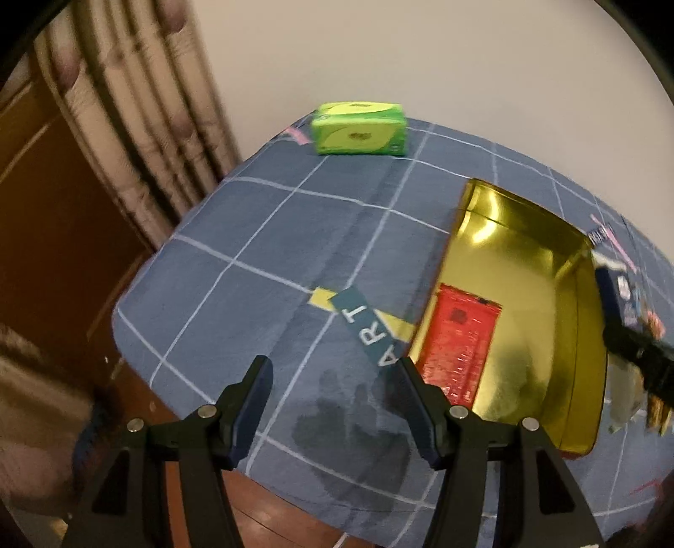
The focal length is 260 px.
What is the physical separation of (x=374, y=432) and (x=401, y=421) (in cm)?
2.1

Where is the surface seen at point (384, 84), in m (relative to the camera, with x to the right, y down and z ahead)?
(0.103, -0.409, 0.387)

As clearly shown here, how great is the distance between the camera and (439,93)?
13.82 inches

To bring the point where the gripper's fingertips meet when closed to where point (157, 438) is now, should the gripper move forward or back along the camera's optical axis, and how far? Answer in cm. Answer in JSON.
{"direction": "back", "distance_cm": 7.1}

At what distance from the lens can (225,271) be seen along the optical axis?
0.253m

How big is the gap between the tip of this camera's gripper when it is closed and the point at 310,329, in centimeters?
8.1

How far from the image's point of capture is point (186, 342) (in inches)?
8.39

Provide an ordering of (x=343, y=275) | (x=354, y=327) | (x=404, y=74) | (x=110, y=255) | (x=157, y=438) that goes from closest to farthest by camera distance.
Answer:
(x=157, y=438) → (x=354, y=327) → (x=343, y=275) → (x=404, y=74) → (x=110, y=255)

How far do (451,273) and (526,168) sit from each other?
0.318m

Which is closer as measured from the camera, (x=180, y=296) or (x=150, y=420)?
(x=180, y=296)

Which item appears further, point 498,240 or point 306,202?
point 306,202

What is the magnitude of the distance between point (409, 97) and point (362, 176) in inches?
10.49

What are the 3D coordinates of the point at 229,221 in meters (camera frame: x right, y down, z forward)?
(-0.126, -0.085, 0.294)

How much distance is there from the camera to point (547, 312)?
0.632 feet

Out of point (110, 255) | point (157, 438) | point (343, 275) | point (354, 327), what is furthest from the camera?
point (110, 255)

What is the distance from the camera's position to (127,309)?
9.46 inches

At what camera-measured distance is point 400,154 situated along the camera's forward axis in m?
0.335

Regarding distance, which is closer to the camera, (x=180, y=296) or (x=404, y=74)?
(x=180, y=296)

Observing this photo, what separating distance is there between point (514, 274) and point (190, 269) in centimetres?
35.0

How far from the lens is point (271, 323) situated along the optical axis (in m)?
0.217

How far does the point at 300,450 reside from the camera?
0.159 meters

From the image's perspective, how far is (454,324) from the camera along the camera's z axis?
18.7 cm

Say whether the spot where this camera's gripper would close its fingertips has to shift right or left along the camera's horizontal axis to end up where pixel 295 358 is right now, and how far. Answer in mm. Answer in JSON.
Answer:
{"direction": "left", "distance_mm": 28}

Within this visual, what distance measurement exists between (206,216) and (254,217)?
0.076 metres

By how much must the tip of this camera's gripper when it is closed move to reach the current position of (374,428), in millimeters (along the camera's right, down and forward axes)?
(30, 63, 34)

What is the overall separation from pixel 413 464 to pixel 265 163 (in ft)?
1.374

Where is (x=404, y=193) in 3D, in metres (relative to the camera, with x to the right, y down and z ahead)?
(0.087, -0.118, 0.289)
